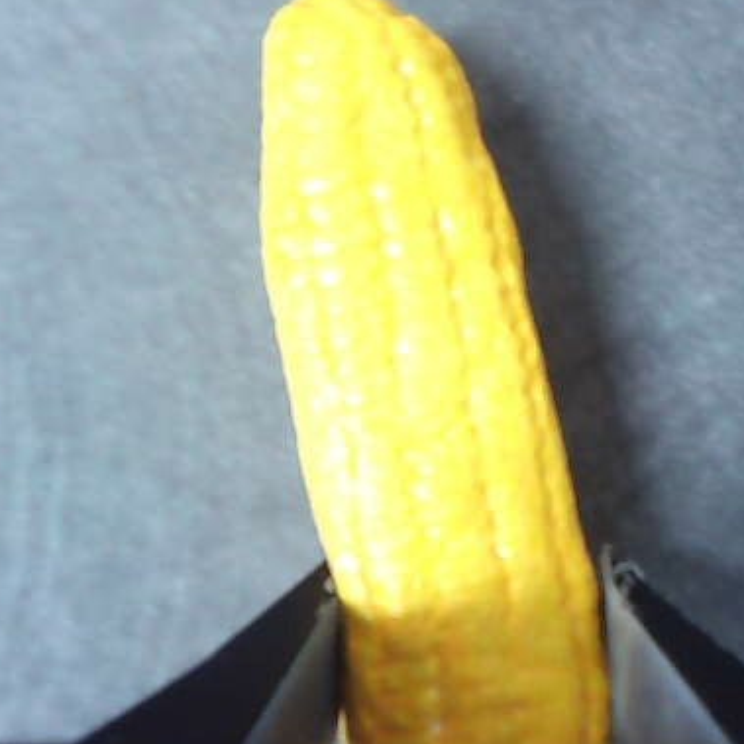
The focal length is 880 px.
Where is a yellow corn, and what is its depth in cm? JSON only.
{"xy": [434, 460], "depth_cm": 11.1}
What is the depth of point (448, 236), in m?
0.116
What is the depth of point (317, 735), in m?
0.107
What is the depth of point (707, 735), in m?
0.087
